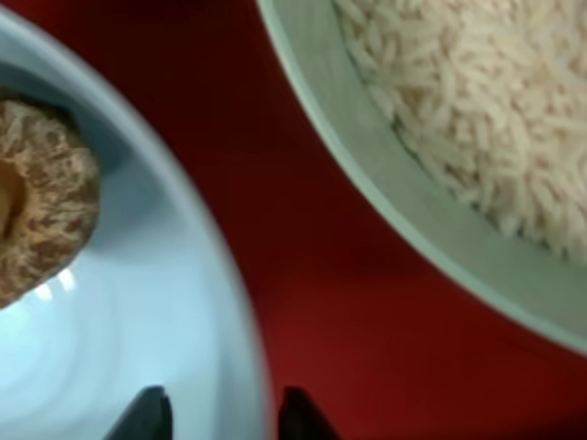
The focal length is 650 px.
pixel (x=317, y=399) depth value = 12.6 centimetres
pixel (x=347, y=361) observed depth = 12.5 centimetres
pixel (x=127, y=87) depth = 11.7 centimetres
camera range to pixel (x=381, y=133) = 9.2 centimetres
